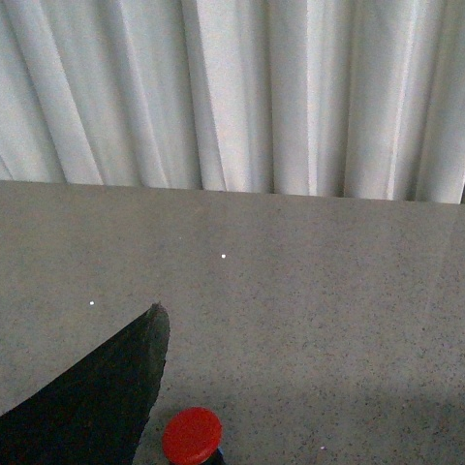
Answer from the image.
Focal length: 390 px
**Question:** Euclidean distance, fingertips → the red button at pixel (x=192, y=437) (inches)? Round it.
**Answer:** 7 in

